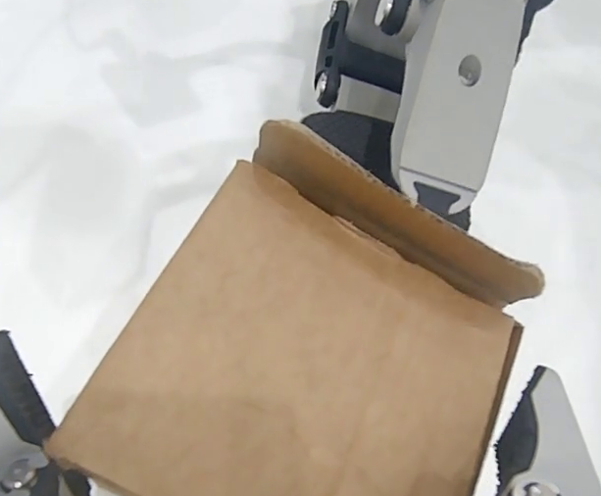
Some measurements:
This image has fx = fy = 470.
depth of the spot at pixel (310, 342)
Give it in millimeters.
99 mm
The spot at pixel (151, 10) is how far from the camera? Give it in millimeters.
260 mm
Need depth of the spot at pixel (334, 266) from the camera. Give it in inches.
4.4 in
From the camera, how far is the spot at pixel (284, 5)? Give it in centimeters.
29.3 cm
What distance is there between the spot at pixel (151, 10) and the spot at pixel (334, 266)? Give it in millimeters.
211 mm
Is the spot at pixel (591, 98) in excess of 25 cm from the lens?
yes
